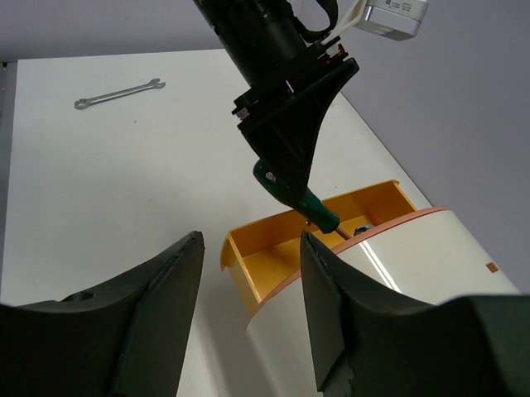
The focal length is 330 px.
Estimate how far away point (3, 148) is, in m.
0.55
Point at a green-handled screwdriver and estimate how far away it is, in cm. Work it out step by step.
Pixel: (308, 206)
Edges: (296, 210), (310, 190)
Span in pixels = √((310 − 296)² + (210 − 190)²) = 24 px
Physical span ≈ 2.2 cm
Depth = focal length × physical span ÷ span in pixels = 330 × 2.2 ÷ 24 = 30.3 cm
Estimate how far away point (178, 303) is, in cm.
10.6
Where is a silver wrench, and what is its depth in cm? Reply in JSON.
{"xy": [81, 103], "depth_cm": 63.7}
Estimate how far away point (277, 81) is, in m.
0.24
